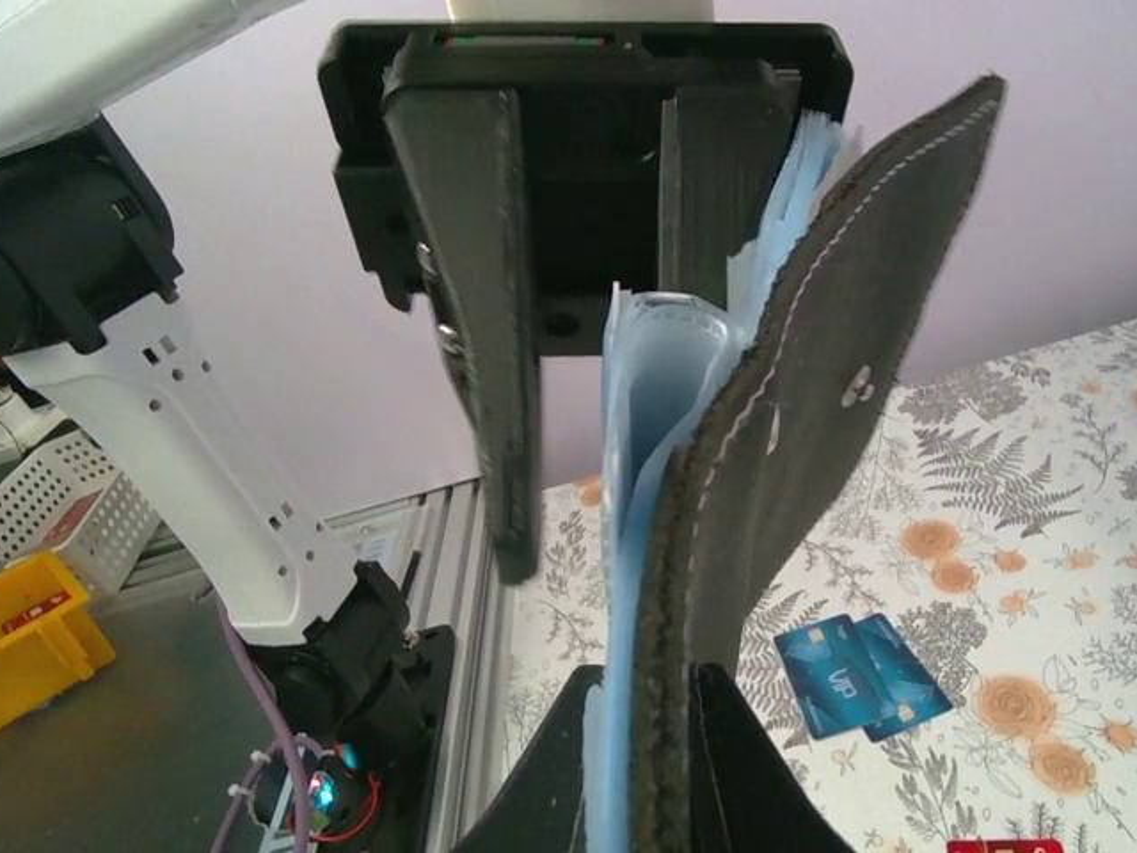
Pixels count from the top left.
**Is the blue card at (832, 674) too wide to fit between gripper fingers opened all the way to 30 mm? (Y/N)**
Y

**Identify the direction, left or right, in which the blue card must move to be horizontally centred in the picture.**
left

